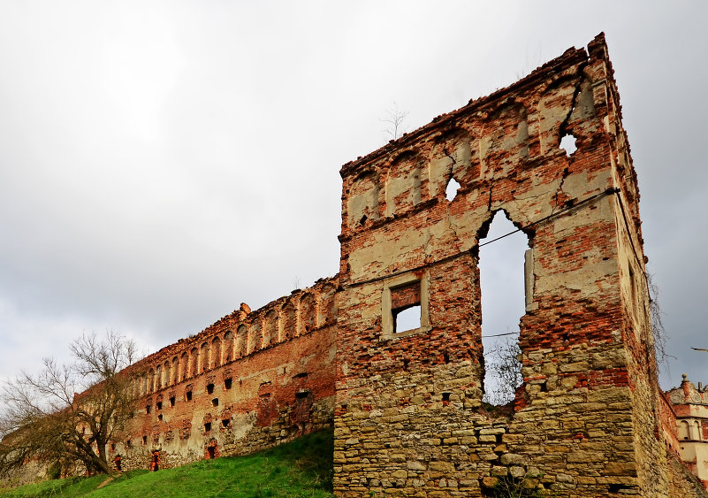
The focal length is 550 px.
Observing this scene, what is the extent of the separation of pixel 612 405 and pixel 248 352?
48.4 ft

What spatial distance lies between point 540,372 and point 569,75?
19.4ft

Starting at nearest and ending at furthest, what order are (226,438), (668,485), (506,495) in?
(506,495) < (668,485) < (226,438)

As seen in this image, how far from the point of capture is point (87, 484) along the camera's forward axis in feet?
65.6

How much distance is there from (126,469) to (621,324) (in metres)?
24.4

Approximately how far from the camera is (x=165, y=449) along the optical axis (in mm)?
23500

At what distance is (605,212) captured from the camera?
10.1 meters

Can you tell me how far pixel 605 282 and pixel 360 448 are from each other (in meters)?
5.91

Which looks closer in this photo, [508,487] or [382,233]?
[508,487]

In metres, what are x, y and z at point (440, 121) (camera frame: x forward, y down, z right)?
(13.21, -2.92, 1.98)

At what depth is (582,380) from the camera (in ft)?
30.8

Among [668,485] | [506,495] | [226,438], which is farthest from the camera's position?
[226,438]

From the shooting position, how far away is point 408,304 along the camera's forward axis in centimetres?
1228

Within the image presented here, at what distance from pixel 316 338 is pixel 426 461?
8.30 m

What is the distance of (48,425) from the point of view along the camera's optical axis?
67.2 ft

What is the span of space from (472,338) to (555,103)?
4.99m

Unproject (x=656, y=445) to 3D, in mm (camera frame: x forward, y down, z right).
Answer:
(10823, 3831, 5845)

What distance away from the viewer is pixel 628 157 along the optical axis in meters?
13.6

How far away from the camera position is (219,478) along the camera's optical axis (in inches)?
559

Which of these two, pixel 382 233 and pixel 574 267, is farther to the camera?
pixel 382 233

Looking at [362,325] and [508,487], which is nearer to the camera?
[508,487]

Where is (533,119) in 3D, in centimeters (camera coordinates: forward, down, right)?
(1173, -260, 363)

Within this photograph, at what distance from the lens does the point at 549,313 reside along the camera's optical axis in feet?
33.3
